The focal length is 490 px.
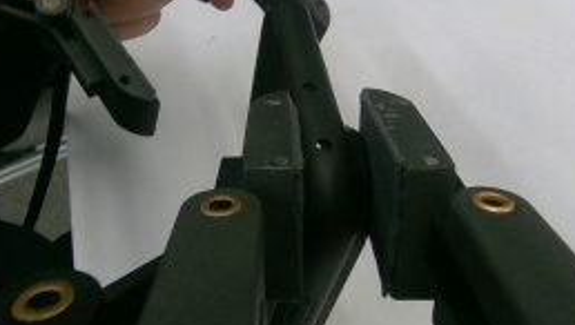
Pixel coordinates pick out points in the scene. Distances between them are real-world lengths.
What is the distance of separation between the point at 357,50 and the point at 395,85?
5.0cm

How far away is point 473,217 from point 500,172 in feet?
0.727

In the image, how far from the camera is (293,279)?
0.263 feet

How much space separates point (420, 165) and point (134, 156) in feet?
0.968

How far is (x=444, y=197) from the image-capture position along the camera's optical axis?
0.078 meters

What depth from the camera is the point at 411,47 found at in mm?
352

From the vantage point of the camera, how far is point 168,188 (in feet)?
1.044

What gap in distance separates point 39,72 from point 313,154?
0.252 meters

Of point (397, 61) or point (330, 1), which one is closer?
point (397, 61)

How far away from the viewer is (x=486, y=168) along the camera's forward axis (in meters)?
0.274

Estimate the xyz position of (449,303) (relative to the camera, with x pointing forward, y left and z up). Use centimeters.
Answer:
(7.6, -2.5, -2.2)

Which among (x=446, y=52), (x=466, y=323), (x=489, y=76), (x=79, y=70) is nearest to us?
(x=466, y=323)

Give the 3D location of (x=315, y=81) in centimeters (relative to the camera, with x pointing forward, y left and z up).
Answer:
(11.7, -0.7, 2.0)

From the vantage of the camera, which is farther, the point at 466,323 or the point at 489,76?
the point at 489,76

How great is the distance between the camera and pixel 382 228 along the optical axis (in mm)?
88

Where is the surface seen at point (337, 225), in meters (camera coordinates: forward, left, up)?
(0.093, -0.010, -0.012)

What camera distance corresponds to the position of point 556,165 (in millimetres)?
266

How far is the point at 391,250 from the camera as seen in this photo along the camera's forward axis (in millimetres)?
83

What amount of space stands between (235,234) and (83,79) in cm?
10.6

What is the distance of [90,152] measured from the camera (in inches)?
13.98

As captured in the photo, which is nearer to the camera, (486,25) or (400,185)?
(400,185)

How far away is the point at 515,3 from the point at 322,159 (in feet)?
1.089

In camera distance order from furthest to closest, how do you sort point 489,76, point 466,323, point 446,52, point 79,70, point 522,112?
point 446,52 → point 489,76 → point 522,112 → point 79,70 → point 466,323
